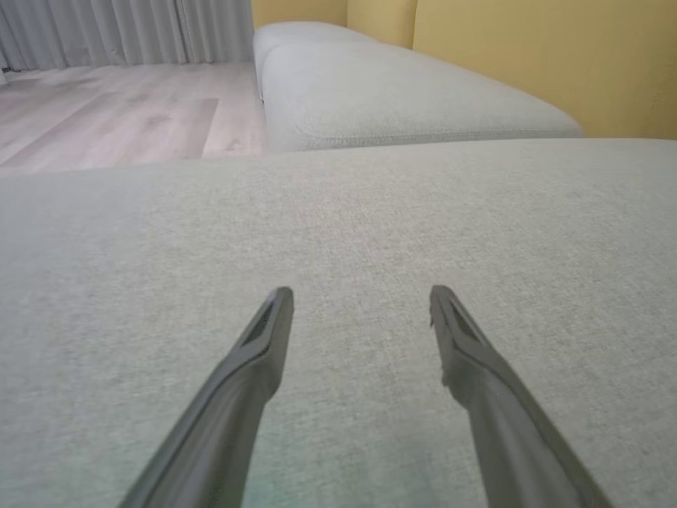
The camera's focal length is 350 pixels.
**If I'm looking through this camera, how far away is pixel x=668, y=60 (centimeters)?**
roughly 51.4 cm

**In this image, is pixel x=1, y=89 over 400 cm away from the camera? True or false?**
false

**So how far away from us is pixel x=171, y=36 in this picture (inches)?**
roughly 116.5 in

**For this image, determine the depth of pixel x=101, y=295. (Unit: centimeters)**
roughly 17.3 cm

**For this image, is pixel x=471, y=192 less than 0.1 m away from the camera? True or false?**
false

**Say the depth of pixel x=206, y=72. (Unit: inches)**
roughly 107.9 in

